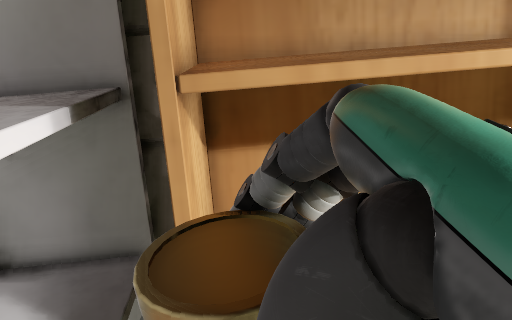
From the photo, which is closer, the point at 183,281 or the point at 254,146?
the point at 183,281

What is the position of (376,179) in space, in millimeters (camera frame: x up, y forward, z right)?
(-5, 113, 30)

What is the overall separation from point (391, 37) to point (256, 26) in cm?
24.6

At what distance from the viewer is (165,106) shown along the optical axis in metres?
0.421

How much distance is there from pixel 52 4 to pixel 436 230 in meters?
0.785

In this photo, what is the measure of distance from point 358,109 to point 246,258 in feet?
0.284

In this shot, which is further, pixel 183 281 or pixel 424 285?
pixel 183 281

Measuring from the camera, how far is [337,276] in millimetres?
96

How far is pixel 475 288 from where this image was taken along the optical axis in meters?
0.076

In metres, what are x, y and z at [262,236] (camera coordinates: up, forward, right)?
(-0.035, 0.206, 0.003)

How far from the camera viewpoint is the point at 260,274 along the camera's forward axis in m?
0.180

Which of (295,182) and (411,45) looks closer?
(295,182)

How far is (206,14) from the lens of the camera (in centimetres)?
78.6

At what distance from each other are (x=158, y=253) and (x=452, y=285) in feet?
0.484

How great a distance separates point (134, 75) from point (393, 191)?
0.788 m

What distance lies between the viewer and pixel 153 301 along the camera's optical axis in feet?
0.555

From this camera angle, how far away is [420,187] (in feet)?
0.320

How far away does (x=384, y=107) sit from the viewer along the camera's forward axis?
126 millimetres

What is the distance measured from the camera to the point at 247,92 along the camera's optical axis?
82.3 centimetres

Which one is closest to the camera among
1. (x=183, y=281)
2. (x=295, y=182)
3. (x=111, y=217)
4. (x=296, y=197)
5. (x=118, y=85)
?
(x=183, y=281)

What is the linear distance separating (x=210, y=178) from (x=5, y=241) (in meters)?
0.385

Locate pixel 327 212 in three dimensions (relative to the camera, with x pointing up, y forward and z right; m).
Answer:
(-0.013, 0.108, 0.017)

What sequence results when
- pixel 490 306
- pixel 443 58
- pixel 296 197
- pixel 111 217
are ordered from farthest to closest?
pixel 111 217
pixel 443 58
pixel 296 197
pixel 490 306
